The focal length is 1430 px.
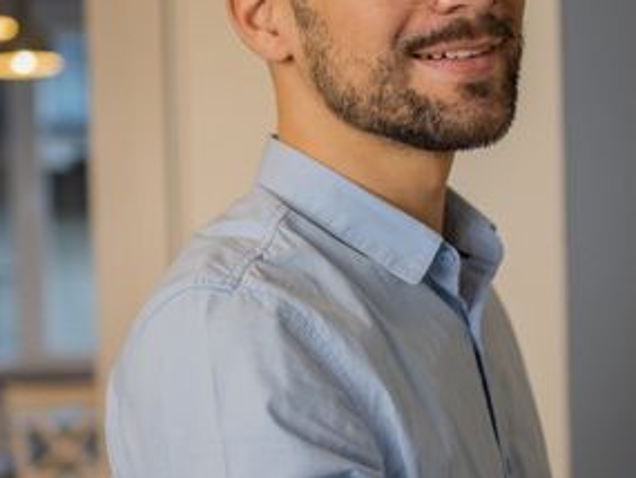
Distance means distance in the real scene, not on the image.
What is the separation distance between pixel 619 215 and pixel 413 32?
1.14 m

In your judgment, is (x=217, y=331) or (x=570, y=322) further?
(x=570, y=322)

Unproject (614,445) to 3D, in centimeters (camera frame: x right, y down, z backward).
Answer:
(44, 31, -211)

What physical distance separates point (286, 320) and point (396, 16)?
0.27 metres

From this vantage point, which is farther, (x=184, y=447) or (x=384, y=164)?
(x=384, y=164)

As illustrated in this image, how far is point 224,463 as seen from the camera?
84 centimetres

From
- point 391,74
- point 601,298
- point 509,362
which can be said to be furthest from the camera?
point 601,298

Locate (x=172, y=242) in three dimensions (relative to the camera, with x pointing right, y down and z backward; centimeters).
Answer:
(-29, 1, -286)

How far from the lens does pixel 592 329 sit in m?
2.14

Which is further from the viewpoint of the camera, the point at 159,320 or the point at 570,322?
the point at 570,322

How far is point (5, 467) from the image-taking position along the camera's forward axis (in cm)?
709

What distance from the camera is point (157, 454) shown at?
907mm

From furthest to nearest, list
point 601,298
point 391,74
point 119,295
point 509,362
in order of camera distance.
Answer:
point 119,295 > point 601,298 > point 509,362 > point 391,74

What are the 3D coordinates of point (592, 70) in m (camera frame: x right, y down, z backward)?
(0.41, -0.25, -2.13)

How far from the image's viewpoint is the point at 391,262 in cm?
114

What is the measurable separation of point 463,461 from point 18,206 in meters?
7.34

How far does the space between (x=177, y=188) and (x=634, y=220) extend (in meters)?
1.10

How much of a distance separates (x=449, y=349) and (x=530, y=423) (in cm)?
22

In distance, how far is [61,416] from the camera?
636 centimetres

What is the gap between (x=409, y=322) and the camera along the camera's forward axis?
1.10 m

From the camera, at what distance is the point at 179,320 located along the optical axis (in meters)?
0.92

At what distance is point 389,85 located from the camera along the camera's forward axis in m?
1.08

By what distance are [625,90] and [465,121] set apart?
3.65 ft
